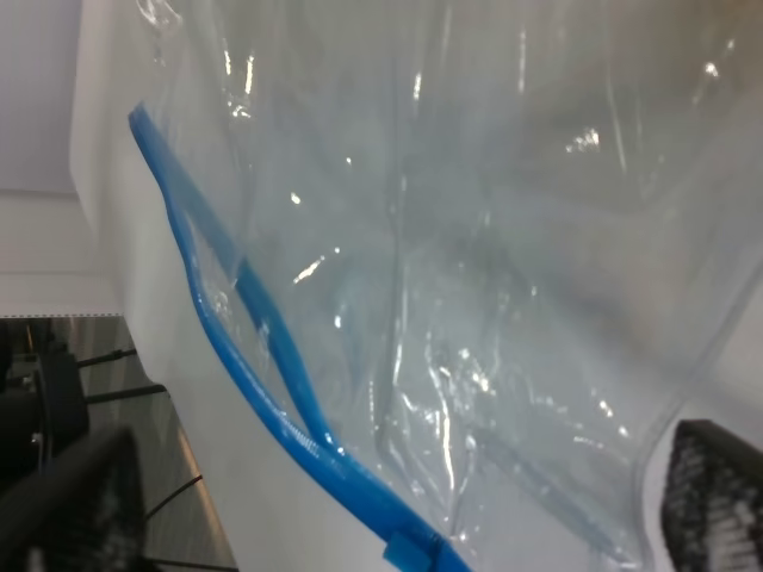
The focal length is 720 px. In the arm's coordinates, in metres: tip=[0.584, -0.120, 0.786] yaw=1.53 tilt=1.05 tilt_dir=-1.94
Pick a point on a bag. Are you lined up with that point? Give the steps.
Bag: pixel (501, 238)
Where the gripper would land if it went straight down: (699, 408)
Offset right in the image ≈ -0.068 m
Offset up in the image ≈ 0.035 m
Image right, in the arm's axes = (cos(yaw), sin(yaw)) = (cos(1.53), sin(1.53)) = (0.041, 0.999)
Image up, in the arm's axes = (-sin(yaw), cos(yaw)) = (-0.999, 0.041)
Move = offset right * image right + offset up * image up = -0.068 * (0.041, 0.999) + 0.035 * (-0.999, 0.041) = (-0.038, -0.066) m
Goal = tip + move = (0.584, -0.120) + (-0.038, -0.066) = (0.546, -0.186) m
Length of the move = sqrt((-0.038)^2 + (-0.066)^2) = 0.076 m
Lined up (within 0.02 m)? 0.076 >= 0.02, so no
